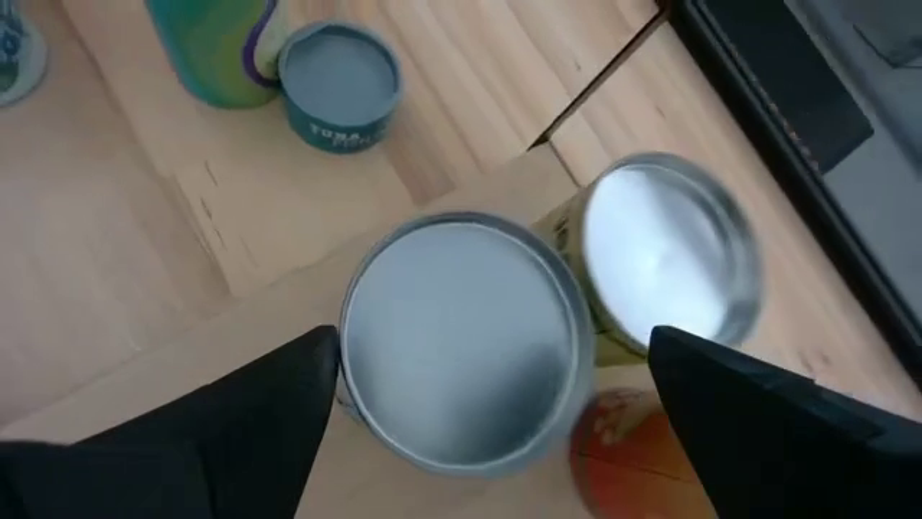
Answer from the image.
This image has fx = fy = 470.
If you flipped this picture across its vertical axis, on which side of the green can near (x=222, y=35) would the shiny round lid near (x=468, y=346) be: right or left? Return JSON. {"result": "left"}
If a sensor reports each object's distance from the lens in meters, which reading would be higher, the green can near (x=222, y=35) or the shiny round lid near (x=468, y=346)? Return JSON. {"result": "the green can"}
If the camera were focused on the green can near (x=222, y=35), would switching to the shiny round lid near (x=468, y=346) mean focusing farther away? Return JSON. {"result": "no"}
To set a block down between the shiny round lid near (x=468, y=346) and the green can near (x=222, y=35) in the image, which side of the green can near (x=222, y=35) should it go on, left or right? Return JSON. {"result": "right"}
